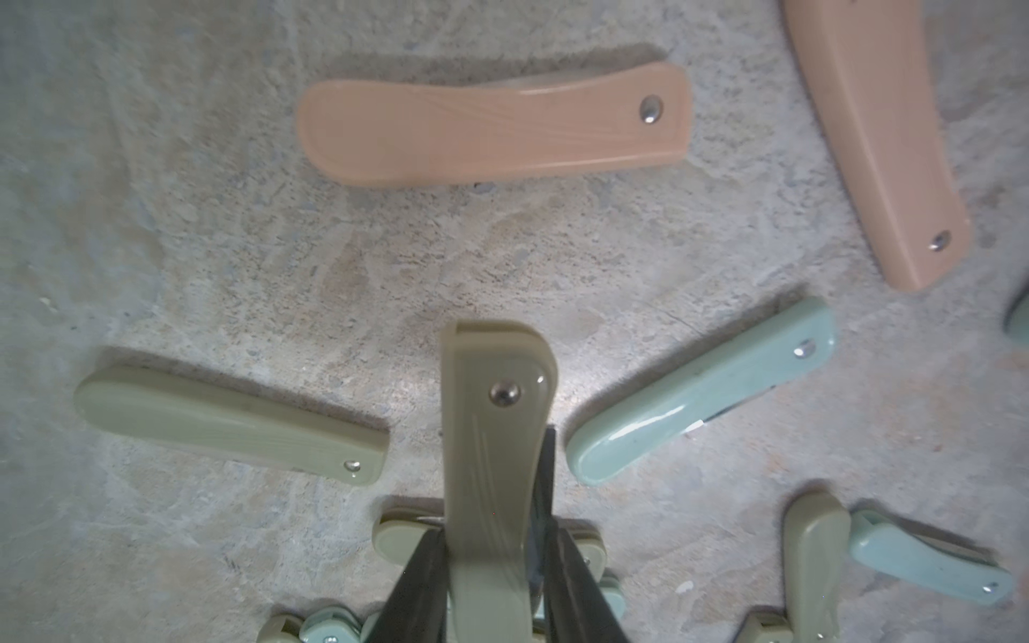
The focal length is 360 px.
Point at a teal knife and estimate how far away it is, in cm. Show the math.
Location: (791, 342)
Opposite edges: (686, 364), (715, 417)
Size in pixels = √((715 − 686)² + (417 − 364)²) = 60 px
Real size ≈ 2.1 cm
Distance from the camera = focal length × real size / size in pixels = 360 × 2.1 / 60 = 12.6 cm
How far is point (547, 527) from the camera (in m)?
0.09
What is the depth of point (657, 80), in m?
0.09
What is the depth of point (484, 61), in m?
0.09
